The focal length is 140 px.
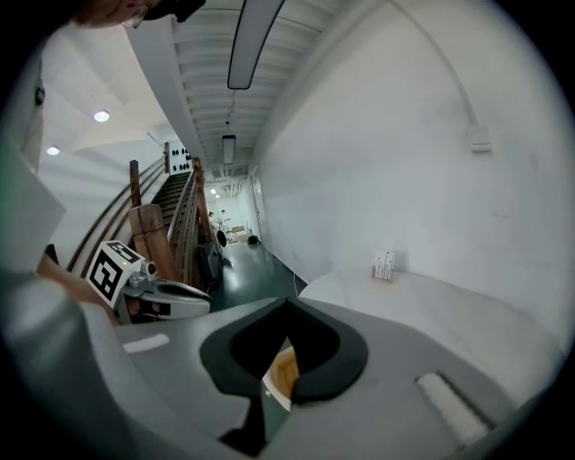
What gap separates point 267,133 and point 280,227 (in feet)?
5.240

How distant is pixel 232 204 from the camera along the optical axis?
4.820m

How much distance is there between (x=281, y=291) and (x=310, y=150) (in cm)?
175.1

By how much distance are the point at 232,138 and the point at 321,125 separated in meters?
1.467

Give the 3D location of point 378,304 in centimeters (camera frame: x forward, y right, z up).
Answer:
(41.8, 34.3, -28.0)

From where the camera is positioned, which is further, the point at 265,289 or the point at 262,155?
the point at 262,155

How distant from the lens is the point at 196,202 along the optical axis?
2.123 metres

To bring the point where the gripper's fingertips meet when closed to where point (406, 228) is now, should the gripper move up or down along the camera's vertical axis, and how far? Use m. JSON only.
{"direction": "up", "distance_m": 0.060}

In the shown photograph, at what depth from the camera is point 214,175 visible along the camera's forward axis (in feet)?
12.546

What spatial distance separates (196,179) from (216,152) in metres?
0.937

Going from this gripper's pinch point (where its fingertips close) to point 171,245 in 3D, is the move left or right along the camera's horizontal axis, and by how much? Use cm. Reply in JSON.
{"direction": "left", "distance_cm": 88.2}

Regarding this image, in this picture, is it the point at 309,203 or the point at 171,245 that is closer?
the point at 171,245

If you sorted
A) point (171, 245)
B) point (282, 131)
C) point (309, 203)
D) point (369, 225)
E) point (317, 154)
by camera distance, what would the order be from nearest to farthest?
1. point (369, 225)
2. point (171, 245)
3. point (317, 154)
4. point (309, 203)
5. point (282, 131)

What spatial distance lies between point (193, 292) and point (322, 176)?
1113mm

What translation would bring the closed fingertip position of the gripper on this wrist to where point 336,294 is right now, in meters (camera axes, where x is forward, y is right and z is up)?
(0.425, 0.215, -0.223)

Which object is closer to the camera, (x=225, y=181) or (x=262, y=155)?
(x=262, y=155)

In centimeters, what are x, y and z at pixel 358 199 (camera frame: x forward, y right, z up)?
(79.1, 44.4, 19.7)

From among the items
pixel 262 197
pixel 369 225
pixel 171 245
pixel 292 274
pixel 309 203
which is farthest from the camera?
pixel 262 197

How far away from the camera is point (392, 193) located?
1.903ft

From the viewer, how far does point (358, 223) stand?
822mm

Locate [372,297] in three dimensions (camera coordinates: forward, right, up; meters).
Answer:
(0.458, 0.339, -0.272)

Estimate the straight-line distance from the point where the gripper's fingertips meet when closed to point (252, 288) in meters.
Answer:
2.093

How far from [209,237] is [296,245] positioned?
1805mm

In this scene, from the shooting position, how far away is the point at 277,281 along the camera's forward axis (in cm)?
206.5

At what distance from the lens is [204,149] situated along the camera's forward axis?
2342 mm

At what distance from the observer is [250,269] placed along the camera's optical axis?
2.649 metres

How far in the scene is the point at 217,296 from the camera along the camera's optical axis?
5.941 feet
